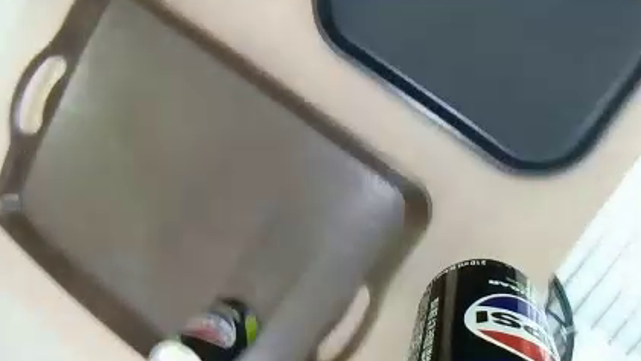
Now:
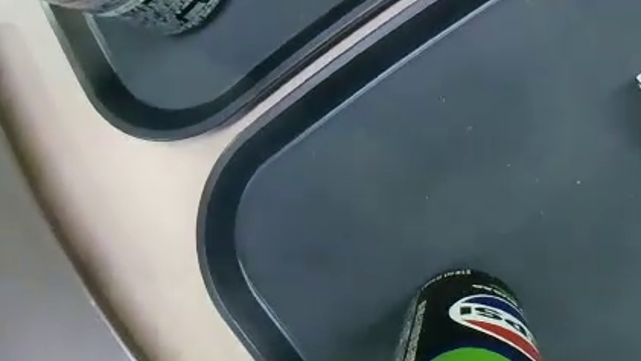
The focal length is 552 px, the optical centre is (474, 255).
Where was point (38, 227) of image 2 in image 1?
[203, 65]
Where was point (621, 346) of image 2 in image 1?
[559, 5]
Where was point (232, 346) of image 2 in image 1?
[345, 76]
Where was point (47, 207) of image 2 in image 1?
[208, 51]
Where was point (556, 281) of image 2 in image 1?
out of view
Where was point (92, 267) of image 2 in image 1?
[246, 71]
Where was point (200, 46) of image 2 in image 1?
out of view
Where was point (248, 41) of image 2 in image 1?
out of view
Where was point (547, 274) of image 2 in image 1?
out of view
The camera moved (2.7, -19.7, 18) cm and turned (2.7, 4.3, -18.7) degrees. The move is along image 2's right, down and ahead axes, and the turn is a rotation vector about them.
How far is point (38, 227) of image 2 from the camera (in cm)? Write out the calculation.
Match in image 1: (203, 65)
Lens distortion: too large to triangulate
Depth: about 22.2 cm
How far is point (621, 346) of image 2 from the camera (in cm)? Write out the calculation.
Match in image 1: (559, 5)
Lens distortion: too large to triangulate
Depth: about 24.7 cm
